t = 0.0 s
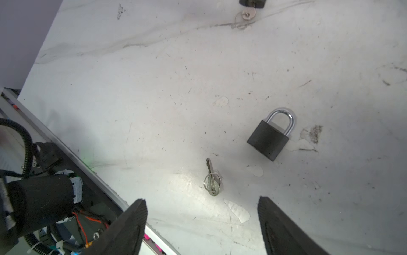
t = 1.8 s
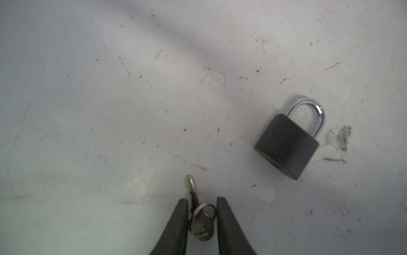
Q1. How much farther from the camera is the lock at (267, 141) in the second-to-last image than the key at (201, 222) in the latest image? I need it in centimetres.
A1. 5.8 centimeters

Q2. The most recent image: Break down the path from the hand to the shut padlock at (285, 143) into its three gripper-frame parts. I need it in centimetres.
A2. right: 5.6 centimeters, then up: 3.6 centimeters, then forward: 1.4 centimeters

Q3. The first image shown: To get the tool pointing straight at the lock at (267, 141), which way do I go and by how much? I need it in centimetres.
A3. right: 7.1 centimeters, then up: 0.6 centimeters

